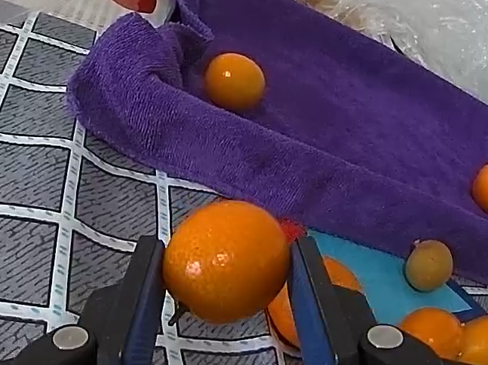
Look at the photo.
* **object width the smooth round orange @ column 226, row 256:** 0.03 m
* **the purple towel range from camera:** 0.30 m
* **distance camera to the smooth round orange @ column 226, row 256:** 0.10 m
